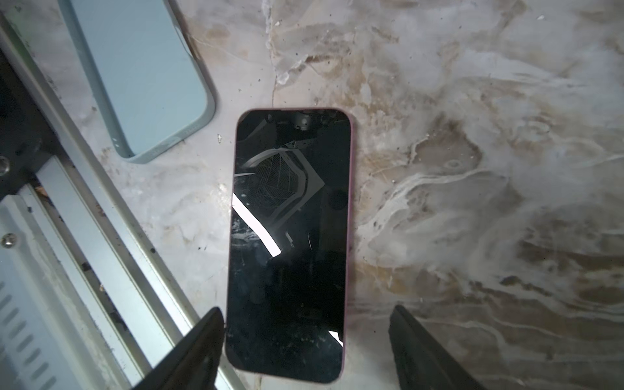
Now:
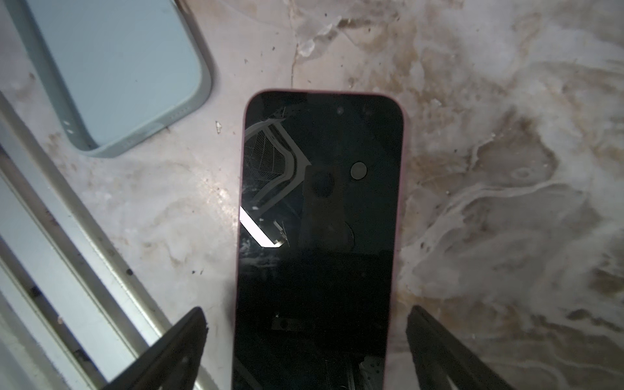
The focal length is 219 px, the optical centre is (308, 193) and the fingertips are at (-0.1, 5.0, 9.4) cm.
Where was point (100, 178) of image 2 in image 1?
[135, 178]
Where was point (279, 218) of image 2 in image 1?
[261, 202]
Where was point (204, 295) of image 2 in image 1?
[207, 267]
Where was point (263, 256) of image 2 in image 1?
[249, 232]
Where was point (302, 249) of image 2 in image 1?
[278, 226]
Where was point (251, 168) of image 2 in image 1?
[241, 167]
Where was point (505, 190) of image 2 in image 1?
[440, 178]
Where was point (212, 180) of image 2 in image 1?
[214, 177]
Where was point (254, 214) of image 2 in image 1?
[243, 200]
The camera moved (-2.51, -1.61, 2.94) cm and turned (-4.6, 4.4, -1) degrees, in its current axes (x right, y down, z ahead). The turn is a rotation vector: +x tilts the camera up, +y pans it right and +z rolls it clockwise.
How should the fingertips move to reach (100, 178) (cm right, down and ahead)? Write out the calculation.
In image 1: (135, 178)
Lens distortion: small
With the camera's turn undone = (135, 178) rotated by (4.6, -4.4, 1) degrees = (104, 155)
Disparity in y = 155 - 178 = -23 px
Pixels from centre = 155 - 193 = -38 px
Depth = (focal length * move down - pixels from centre * move ahead) / disparity = (219 * (-1.61) - (-38) * 2.94) / (-23) = (-352.59 - (-111.72)) / (-23) = -240.87 / (-23) = 10.5 cm
Right of the camera = (x - centre x) * depth / focal length = (100 - 308) * 10.5 / 219 = -10.0 cm
Down from the camera = (y - centre y) * depth / focal length = (178 - 193) * 10.5 / 219 = -0.7 cm
From the fingertips = (right, down, depth) - fingertips = (-10.0, -0.7, 10.5) - (-0.1, 5.0, 9.4) = (-9.9, -5.7, 1.1) cm
Between the fingers? no
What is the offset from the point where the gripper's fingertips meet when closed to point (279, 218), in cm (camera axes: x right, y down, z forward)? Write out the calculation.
In image 1: (261, 202)
Lens distortion: small
With the camera's turn undone = (261, 202) rotated by (4.6, -4.4, 1) degrees = (243, 183)
Disparity in x = 243 - 279 = -36 px
Pixels from centre = 243 - 308 = -65 px
Depth = (focal length * move right - pixels from centre * move ahead) / disparity = (219 * (-2.51) - (-65) * 2.94) / (-36) = (-549.69 - (-191.1)) / (-36) = -358.59 / (-36) = 10.0 cm
Right of the camera = (x - centre x) * depth / focal length = (279 - 308) * 10.0 / 219 = -1.3 cm
Down from the camera = (y - centre y) * depth / focal length = (218 - 193) * 10.0 / 219 = 1.1 cm
From the fingertips = (right, down, depth) - fingertips = (-1.3, 1.1, 10.0) - (-0.1, 5.0, 9.4) = (-1.2, -3.9, 0.6) cm
Between the fingers? no
